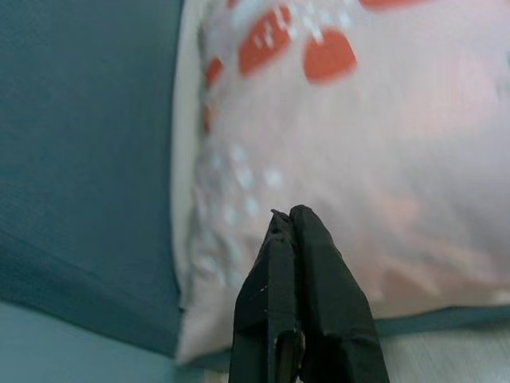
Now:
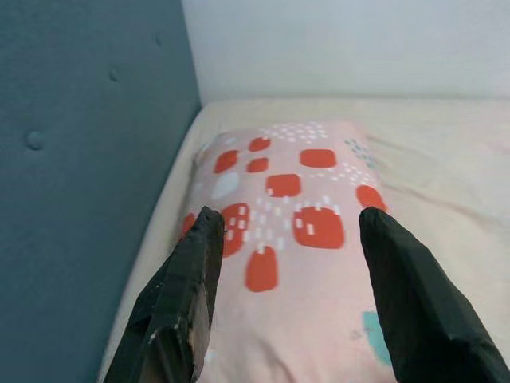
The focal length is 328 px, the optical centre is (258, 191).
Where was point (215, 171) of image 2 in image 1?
[228, 7]
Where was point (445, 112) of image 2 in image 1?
out of view
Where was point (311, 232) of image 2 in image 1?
out of view
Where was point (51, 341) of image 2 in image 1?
[94, 228]
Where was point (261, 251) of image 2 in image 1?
[319, 39]
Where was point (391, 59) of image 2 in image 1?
out of view
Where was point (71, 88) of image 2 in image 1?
out of view
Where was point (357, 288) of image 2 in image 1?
[481, 31]
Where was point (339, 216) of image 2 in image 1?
out of view
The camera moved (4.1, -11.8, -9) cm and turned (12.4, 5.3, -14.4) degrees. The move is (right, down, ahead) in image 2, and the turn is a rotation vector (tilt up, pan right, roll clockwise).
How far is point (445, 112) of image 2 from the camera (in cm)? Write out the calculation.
Same point in image 1: out of view, so can't triangulate
Estimated depth ~ 87.1 cm
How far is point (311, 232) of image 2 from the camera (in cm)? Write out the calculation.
Same point in image 1: out of view, so can't triangulate
Estimated depth ~ 38.2 cm
